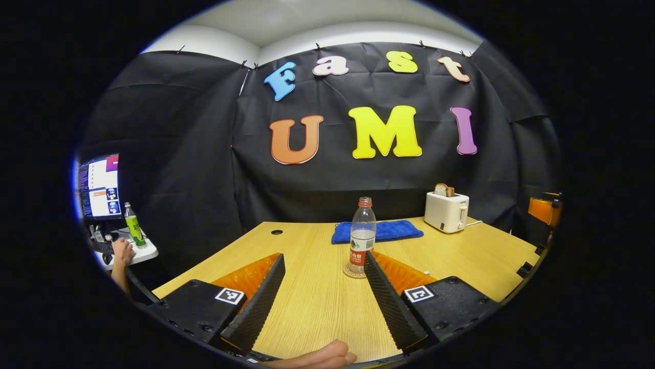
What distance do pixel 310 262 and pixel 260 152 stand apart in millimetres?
675

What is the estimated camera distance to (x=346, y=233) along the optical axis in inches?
22.41

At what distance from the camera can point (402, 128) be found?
66.3cm

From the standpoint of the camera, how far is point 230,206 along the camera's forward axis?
2.553 feet

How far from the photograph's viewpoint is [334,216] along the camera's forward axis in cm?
77.9

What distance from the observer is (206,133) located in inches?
25.98

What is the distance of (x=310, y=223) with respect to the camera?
80.9cm

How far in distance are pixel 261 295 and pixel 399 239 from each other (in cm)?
54.6

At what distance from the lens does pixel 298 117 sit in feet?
2.63

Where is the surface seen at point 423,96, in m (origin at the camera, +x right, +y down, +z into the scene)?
(0.509, -0.534, 0.610)

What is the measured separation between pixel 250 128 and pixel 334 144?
0.51 m

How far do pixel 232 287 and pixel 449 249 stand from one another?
1.827 ft

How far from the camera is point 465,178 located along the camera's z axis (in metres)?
0.59

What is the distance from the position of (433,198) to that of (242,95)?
1286mm

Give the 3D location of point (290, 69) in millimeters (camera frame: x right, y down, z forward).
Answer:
(-243, -899, 803)

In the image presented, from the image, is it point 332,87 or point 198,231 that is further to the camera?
point 332,87

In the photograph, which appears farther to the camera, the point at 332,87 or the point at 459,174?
the point at 332,87

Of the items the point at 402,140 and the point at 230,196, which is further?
the point at 230,196

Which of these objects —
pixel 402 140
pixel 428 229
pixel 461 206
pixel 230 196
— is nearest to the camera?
pixel 461 206

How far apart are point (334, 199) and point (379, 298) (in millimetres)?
674

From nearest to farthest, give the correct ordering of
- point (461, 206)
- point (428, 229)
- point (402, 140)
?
point (461, 206) < point (428, 229) < point (402, 140)

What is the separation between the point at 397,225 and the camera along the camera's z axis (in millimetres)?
589

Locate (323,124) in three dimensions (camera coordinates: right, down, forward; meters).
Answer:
(-0.018, -0.358, 0.773)
